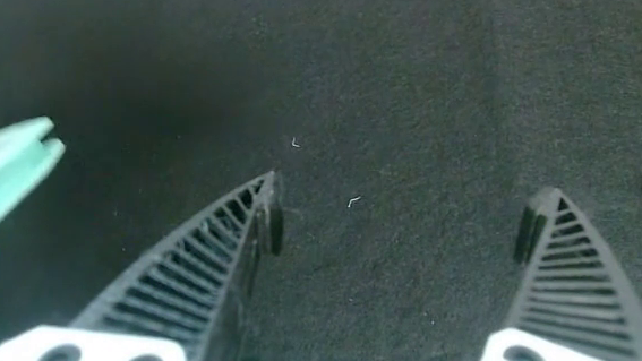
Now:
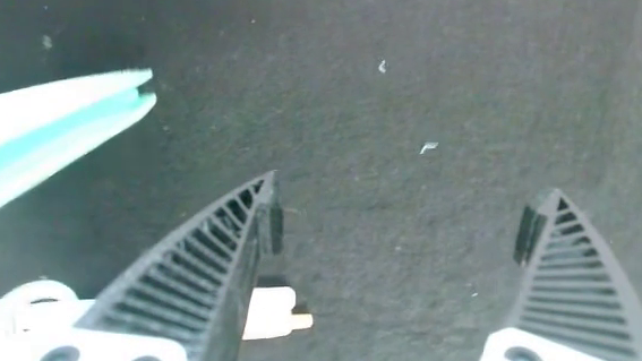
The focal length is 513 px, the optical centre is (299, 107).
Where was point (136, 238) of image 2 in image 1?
hidden
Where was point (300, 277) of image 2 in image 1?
[275, 350]
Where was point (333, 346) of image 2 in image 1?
out of view
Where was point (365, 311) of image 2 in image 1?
out of view
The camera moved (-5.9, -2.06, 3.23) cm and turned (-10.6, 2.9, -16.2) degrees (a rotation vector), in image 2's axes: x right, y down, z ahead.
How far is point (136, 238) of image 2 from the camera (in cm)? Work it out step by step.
Same point in image 1: hidden, so can't triangulate
Depth ≈ 28.2 cm
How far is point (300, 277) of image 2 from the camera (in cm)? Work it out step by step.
Same point in image 1: (275, 350)
Lens distortion: small
With the camera's turn undone = (275, 350) rotated by (10.6, -2.9, 16.2) degrees = (201, 226)
Parallax in x = 201 − 300 = -99 px
Pixels from centre = 201 − 299 = -98 px
Depth = (focal length × move right − pixels from centre × move ahead) ÷ parallax = (513 × (-5.9) − (-98) × 3.23) ÷ (-99) = (-3026.7 − (-316.54)) ÷ (-99) = -2710.16 ÷ (-99) = 27.4 cm
